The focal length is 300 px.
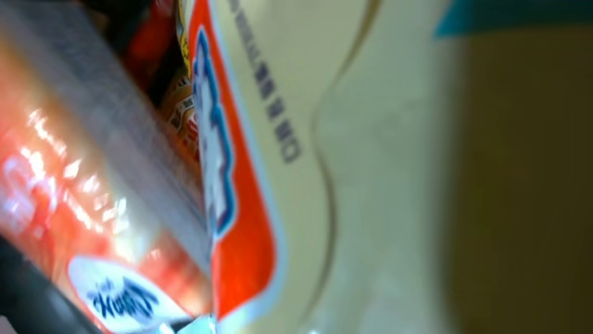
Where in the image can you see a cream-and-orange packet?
(352,167)

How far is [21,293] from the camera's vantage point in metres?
0.165

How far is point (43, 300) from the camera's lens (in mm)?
168

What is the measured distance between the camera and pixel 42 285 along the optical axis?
0.169 meters
